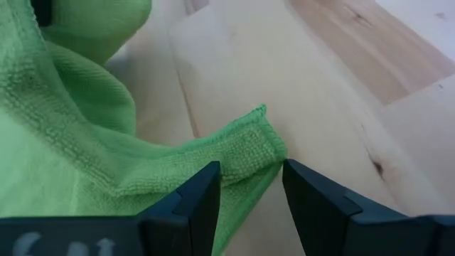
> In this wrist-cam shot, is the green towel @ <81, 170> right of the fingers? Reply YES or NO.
NO
